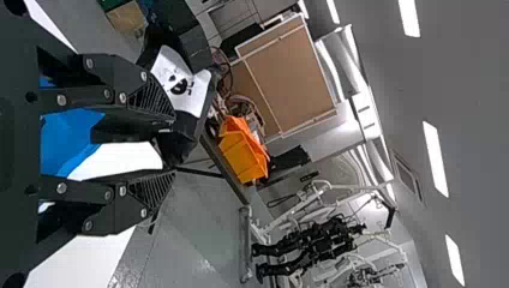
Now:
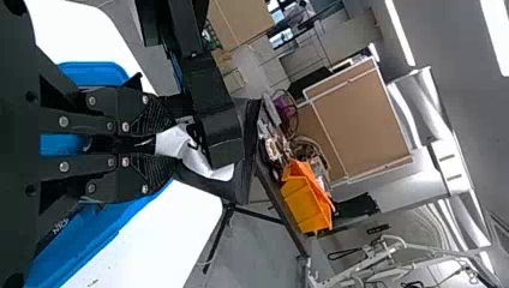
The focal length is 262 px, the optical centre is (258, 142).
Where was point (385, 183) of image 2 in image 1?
[315, 135]
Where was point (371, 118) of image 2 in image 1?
[301, 74]
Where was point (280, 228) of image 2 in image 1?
[221, 182]
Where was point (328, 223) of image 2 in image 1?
[264, 172]
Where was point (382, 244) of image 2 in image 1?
[312, 188]
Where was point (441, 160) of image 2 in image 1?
[359, 111]
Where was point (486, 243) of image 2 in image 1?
[391, 177]
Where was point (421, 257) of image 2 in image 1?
[343, 194]
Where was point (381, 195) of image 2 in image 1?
[311, 146]
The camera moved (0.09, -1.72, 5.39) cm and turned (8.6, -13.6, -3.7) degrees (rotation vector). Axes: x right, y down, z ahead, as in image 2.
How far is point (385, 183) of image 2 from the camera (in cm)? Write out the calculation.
Match in image 1: (315, 135)
Lens distortion: small
Corrected for the turn = (315, 135) rotated by (-8.6, 13.6, 3.7) degrees = (385, 182)
Parallax in y = 182 - 183 = -1 px, too small to triangulate
Estimated depth: about 440.1 cm
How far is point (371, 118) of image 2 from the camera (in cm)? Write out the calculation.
Match in image 1: (301, 74)
Lens distortion: small
Corrected for the turn = (301, 74) rotated by (-8.6, 13.6, 3.7) degrees = (370, 117)
Parallax in x = 370 - 371 = -1 px, too small to triangulate
Estimated depth: about 324.6 cm
